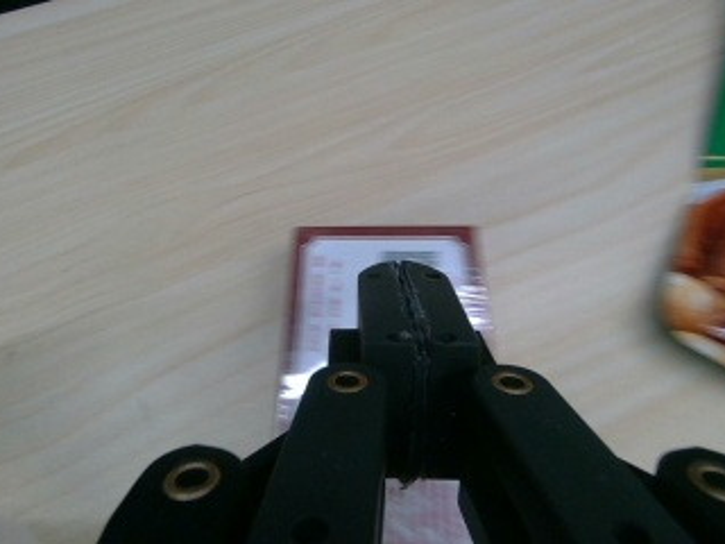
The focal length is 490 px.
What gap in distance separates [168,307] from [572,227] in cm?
15.1

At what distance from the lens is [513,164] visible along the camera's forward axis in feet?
0.660

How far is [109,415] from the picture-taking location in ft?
0.508

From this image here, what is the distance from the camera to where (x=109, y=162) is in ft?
0.689

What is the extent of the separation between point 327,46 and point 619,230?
0.525 feet

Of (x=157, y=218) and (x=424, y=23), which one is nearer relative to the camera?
(x=157, y=218)

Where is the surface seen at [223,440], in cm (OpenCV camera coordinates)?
(-4.3, 5.2, 15.0)

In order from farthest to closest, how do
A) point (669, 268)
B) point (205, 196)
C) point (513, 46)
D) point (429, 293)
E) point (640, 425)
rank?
1. point (513, 46)
2. point (205, 196)
3. point (669, 268)
4. point (640, 425)
5. point (429, 293)

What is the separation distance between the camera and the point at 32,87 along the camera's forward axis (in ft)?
0.775

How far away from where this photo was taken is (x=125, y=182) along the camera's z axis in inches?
8.03

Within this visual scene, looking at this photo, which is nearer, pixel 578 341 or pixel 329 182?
pixel 578 341

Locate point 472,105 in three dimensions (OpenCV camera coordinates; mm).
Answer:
(49, -74, 219)

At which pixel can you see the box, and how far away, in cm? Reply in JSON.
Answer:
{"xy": [329, 298], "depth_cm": 14.8}

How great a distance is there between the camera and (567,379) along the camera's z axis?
0.156 m

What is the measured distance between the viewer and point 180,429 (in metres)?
0.152

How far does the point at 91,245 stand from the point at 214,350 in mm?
70

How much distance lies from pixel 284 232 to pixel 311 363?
2.67 inches

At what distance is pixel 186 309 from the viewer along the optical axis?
0.173m
